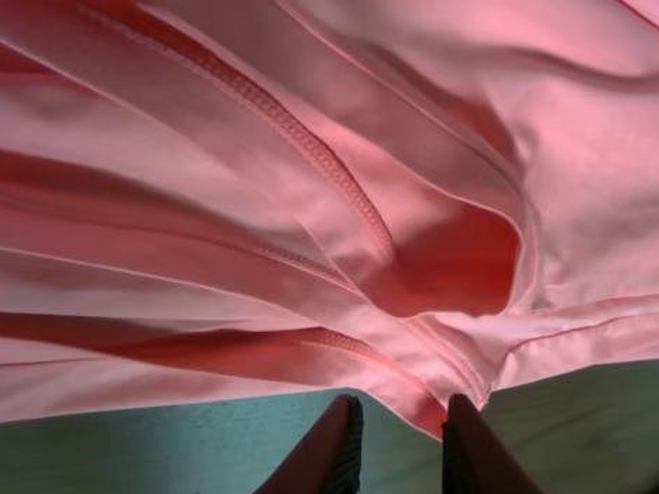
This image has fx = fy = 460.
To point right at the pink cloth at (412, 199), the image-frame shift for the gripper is up.
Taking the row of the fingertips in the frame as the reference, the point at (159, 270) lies above it.
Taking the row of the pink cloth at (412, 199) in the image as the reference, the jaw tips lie below it.
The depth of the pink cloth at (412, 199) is 6.2 inches.
